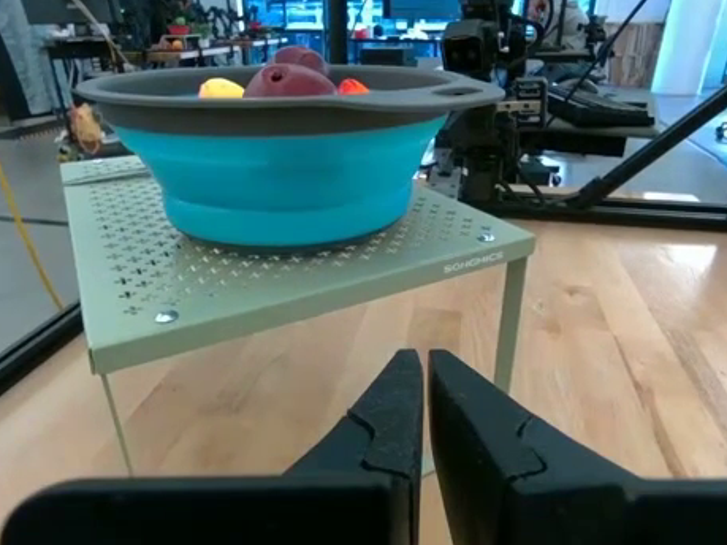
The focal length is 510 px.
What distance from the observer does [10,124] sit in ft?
15.616

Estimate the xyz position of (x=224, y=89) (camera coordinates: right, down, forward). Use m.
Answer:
(-0.073, -0.097, 0.272)

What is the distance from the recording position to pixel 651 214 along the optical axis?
2.383ft

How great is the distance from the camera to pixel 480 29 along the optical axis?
544mm

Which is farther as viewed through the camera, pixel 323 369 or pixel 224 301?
pixel 323 369

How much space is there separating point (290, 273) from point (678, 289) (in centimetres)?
48.9

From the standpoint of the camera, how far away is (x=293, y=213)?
23.7cm

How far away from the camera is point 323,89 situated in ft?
0.711

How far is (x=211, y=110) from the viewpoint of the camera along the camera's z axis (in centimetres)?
19.6

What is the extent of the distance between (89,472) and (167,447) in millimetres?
48

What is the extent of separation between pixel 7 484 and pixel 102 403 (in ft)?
0.265

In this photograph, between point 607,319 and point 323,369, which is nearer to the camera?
point 323,369

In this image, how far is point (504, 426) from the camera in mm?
70

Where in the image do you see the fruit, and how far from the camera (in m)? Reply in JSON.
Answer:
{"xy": [287, 75], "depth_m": 0.211}

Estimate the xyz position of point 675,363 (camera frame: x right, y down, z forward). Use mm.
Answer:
(268, 78, 431)

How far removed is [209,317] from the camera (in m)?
0.211

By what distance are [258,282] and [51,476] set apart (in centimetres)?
21.9

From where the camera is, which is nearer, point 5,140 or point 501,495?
point 501,495
